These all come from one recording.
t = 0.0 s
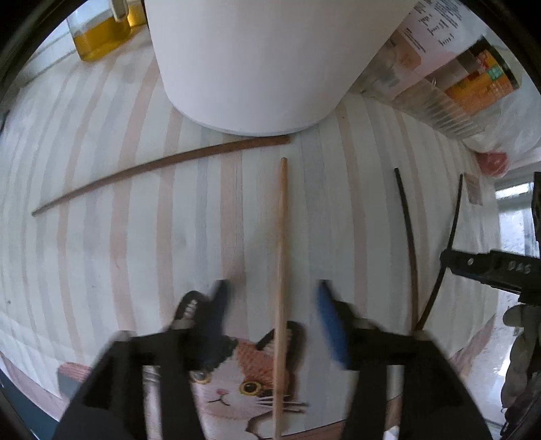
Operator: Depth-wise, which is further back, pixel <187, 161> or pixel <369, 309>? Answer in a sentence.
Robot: Comparing how far pixel <187, 161> and pixel <369, 309> are from the camera, the farther is pixel <369, 309>.
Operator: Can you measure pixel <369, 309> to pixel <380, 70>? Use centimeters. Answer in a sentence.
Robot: In the real scene, pixel <369, 309> and pixel <380, 70> are separated by 25 centimeters, point to point.
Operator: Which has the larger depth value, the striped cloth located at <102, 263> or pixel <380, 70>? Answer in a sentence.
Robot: Between the striped cloth located at <102, 263> and pixel <380, 70>, the object deeper in the scene is pixel <380, 70>.
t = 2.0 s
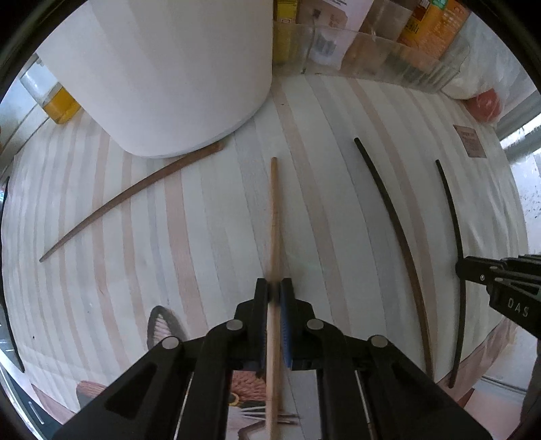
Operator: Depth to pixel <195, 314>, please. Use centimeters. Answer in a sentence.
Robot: The distance between the lens and pixel <195, 314> is 13 centimeters.
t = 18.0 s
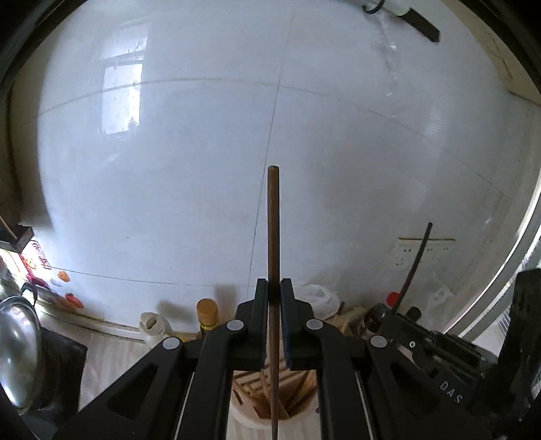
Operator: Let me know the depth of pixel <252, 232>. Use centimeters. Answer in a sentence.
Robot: In this image, the depth of pixel <252, 232> is roughly 27 centimeters.
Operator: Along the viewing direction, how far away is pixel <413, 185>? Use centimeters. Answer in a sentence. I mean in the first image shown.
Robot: Relative to the camera, pixel <413, 185> sits at a depth of 19 centimeters.
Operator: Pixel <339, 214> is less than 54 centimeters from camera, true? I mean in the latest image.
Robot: Yep.
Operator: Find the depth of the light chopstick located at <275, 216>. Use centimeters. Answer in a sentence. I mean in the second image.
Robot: The light chopstick located at <275, 216> appears at a camera distance of 14 centimeters.
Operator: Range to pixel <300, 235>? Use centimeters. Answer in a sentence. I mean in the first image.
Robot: Along the camera's viewing axis, pixel <300, 235> is 15 centimeters out.
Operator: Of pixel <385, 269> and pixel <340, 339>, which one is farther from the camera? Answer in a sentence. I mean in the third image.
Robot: Ranking pixel <340, 339> and pixel <385, 269> by depth, the farther comes out as pixel <385, 269>.
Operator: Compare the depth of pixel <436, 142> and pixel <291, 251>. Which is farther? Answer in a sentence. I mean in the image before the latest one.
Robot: Ranking pixel <436, 142> and pixel <291, 251> by depth, the farther comes out as pixel <436, 142>.
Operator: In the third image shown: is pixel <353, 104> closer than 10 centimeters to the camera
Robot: Nope.
